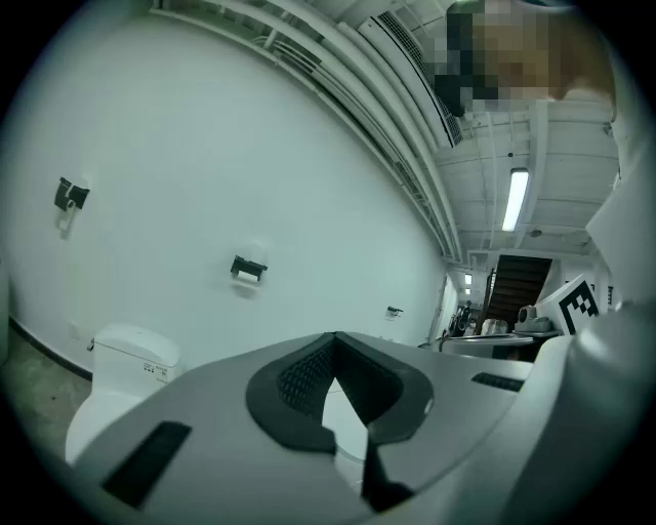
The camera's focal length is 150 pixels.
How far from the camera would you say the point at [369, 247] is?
approx. 1433 mm
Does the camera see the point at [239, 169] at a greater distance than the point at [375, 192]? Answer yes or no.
no
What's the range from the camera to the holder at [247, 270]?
approx. 758 mm
